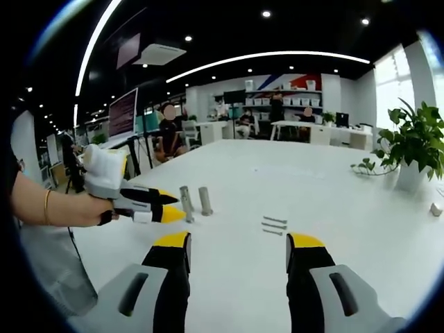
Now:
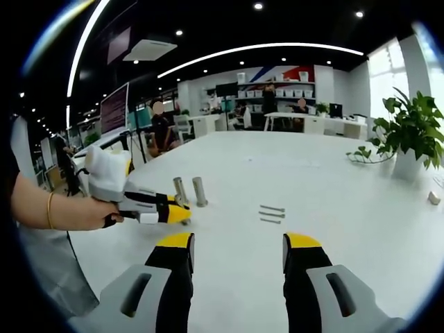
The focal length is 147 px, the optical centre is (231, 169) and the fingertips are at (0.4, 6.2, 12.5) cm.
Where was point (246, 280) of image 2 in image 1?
[246, 287]
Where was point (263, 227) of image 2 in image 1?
[265, 237]
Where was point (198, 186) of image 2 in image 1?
[204, 196]
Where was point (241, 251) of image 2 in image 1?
[242, 259]
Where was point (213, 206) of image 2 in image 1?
[217, 215]
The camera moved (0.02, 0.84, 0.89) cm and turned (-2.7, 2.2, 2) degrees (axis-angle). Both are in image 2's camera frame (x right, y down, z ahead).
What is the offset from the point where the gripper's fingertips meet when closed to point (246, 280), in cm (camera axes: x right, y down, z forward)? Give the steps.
Same point in image 1: (246, 287)
Lens distortion: too large to triangulate
Depth by eye ≈ 15.2 cm
Right of the camera ≈ 2.0 cm
Down from the camera ≈ 14.6 cm
Offset = (right, down, depth) − fingertips = (2.0, 14.6, 15.2) − (0.4, 6.2, 12.5) = (1.6, 8.4, 2.7) cm
Is that point where the fingertips would close? no
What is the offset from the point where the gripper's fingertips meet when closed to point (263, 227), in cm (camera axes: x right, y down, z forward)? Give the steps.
Same point in image 1: (265, 237)
Lens distortion: small
Without the rotation = (265, 237) rotated by (2.7, -2.2, -2) degrees = (261, 227)
Shift in x = 261 − 263 = -2 px, too small to triangulate
Depth by eye ≈ 24.2 cm
Right of the camera ≈ 5.7 cm
Down from the camera ≈ 10.2 cm
Offset = (right, down, depth) − fingertips = (5.7, 10.2, 24.2) − (0.4, 6.2, 12.5) = (5.3, 4.0, 11.7) cm
Is that point where the fingertips would close? no
